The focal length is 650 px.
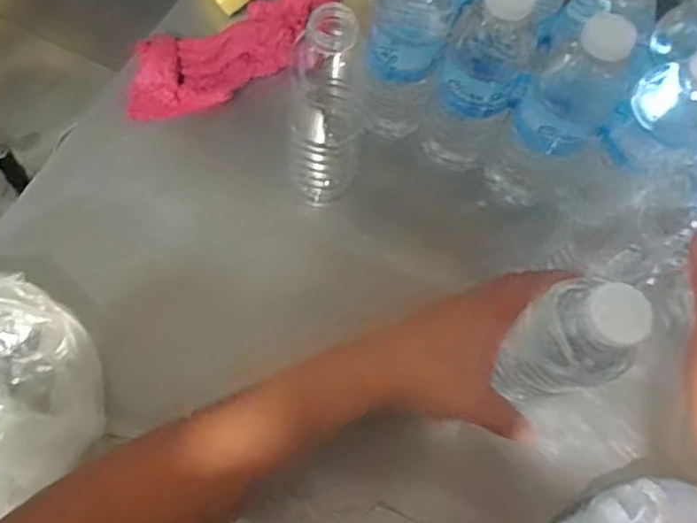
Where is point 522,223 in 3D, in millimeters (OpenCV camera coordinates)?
(152, -37, 584)

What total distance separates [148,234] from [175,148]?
0.083 metres

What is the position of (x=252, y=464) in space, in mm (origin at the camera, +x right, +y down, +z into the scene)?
(-53, 107, 372)

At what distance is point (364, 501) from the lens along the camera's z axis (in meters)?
0.497

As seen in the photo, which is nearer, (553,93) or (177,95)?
(553,93)

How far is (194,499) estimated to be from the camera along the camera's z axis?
361mm

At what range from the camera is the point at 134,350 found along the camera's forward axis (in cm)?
56.9

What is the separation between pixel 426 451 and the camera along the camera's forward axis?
519mm

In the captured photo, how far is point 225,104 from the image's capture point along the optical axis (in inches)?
23.33

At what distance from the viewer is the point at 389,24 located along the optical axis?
0.455 metres

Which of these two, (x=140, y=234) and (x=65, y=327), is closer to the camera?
(x=65, y=327)

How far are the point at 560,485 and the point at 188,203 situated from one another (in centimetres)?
38.0

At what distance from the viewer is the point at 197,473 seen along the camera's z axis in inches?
14.24

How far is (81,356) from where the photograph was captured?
497 millimetres

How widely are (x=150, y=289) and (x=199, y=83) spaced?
0.641 feet

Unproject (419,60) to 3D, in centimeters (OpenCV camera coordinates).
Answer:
(5.3, -15.3, 47.7)

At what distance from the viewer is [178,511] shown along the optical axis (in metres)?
0.358

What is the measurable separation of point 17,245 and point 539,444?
1.464 feet

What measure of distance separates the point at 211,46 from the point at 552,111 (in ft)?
1.048

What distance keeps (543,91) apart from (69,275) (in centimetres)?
41.1
